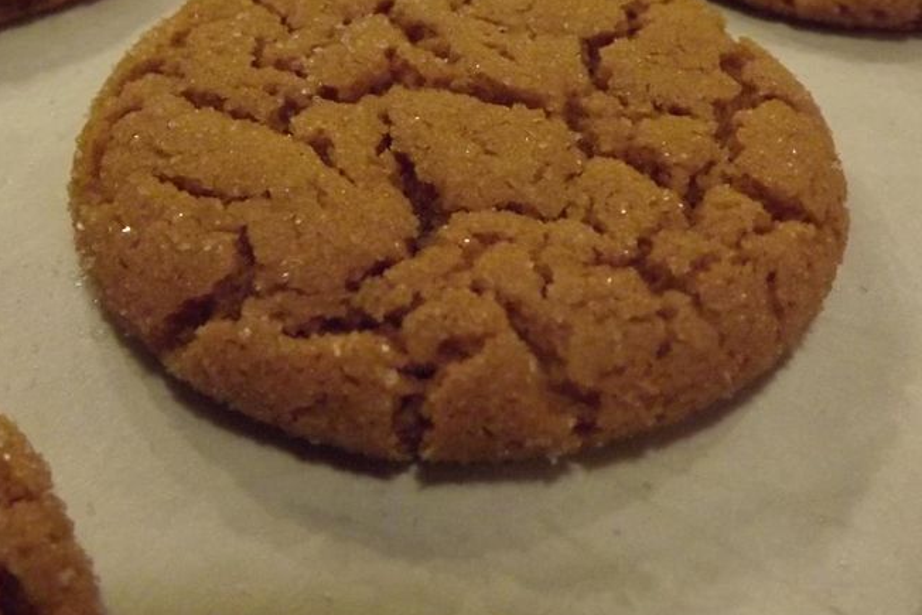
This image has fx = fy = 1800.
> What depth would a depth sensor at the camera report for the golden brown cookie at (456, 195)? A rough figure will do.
7 inches
